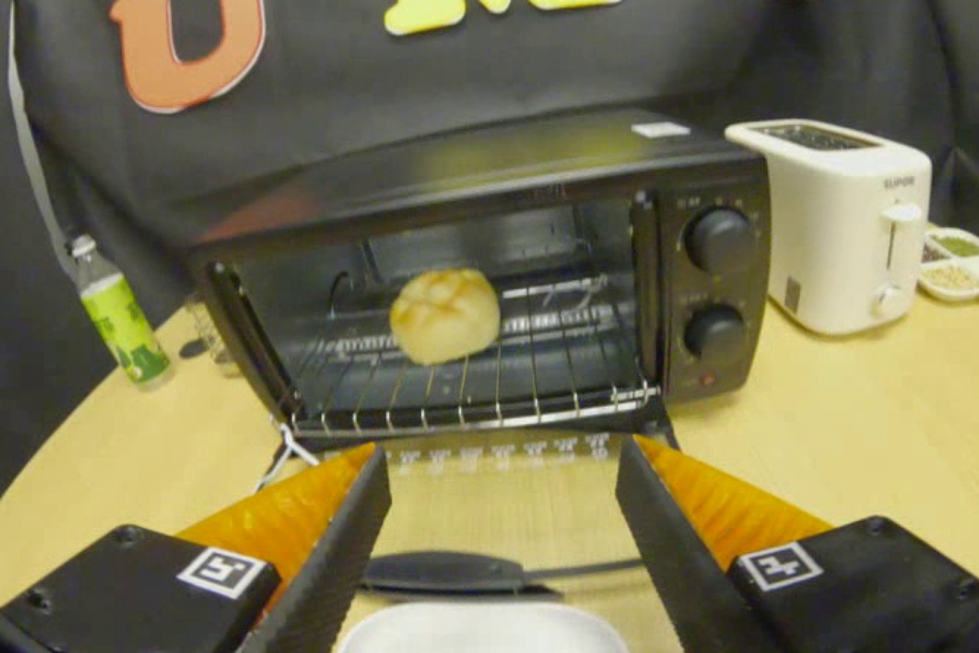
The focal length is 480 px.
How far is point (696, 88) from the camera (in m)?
0.585
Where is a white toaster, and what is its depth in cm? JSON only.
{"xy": [844, 223], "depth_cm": 26.6}
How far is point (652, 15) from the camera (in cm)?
54.9
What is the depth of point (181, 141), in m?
0.570
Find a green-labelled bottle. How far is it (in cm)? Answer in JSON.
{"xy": [121, 316], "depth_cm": 39.0}
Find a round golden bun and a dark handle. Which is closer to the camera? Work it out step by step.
Round golden bun: at (443, 314), depth ≈ 27.6 cm
Dark handle: at (443, 571), depth ≈ 17.6 cm
Comparison: 17.6 < 27.6
Answer: dark handle
